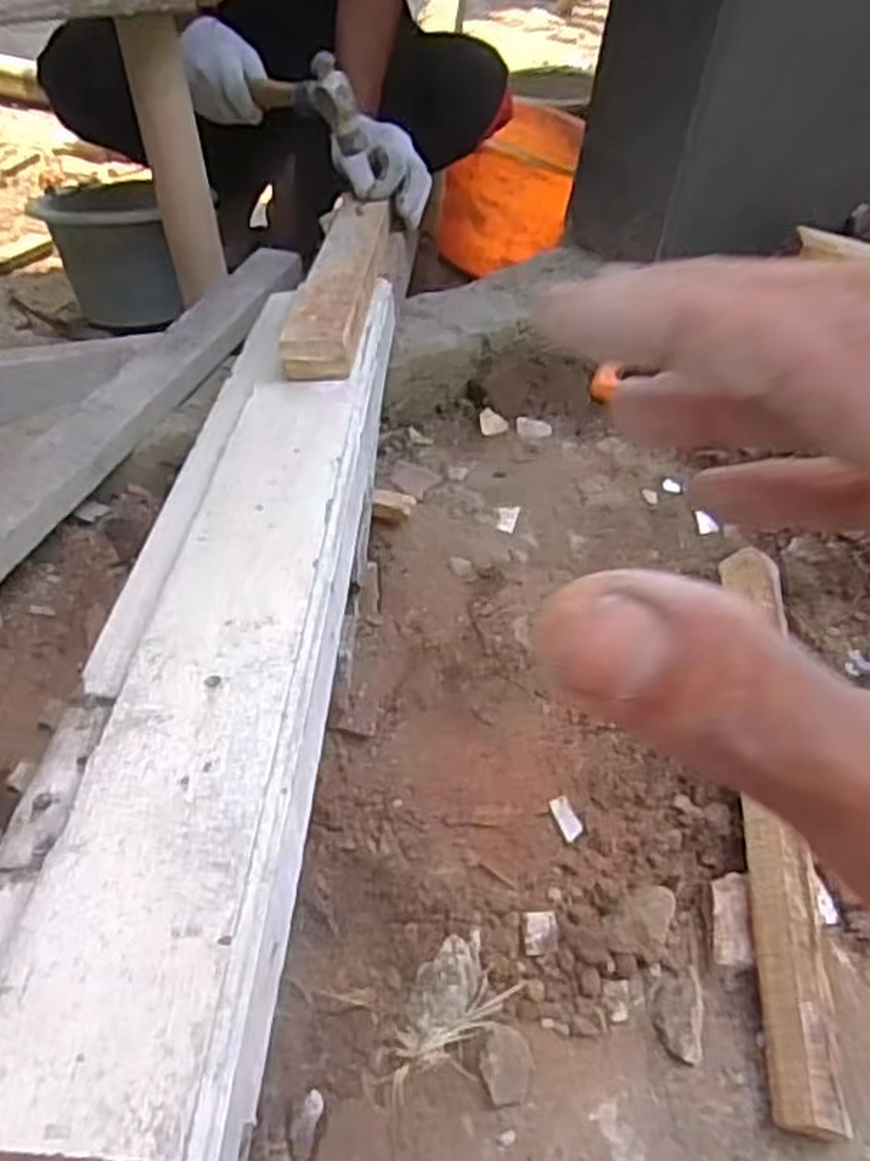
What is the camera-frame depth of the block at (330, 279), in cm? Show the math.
Edge pixels: (359, 201), (308, 381)
True span across the view ≈ 18.6 cm
Span in the image = √((359 - 308)² + (381 - 201)²) = 187 px
Focal length ≈ 890 px
Distance from the camera = focal length × true span / span in the image = 890 × 18.6 / 187 = 88.5 cm
